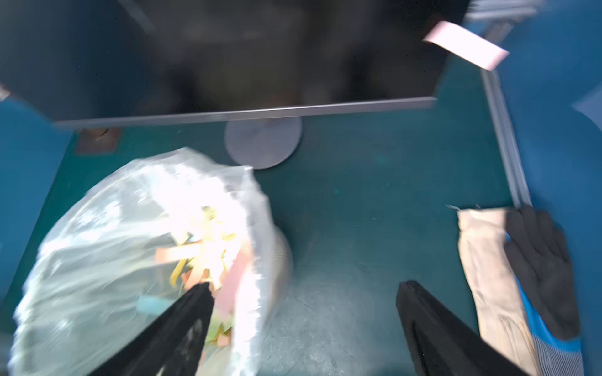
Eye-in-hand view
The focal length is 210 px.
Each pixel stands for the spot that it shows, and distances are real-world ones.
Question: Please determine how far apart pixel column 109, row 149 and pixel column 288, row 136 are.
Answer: 53.2cm

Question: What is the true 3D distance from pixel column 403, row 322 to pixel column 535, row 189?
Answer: 50.2cm

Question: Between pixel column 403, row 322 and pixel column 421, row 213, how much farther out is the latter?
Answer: 32.7cm

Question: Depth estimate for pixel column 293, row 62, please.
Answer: 25.0cm

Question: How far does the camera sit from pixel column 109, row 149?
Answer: 60.7cm

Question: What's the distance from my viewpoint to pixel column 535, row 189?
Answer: 40.0cm

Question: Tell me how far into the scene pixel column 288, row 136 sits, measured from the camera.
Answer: 51.5cm

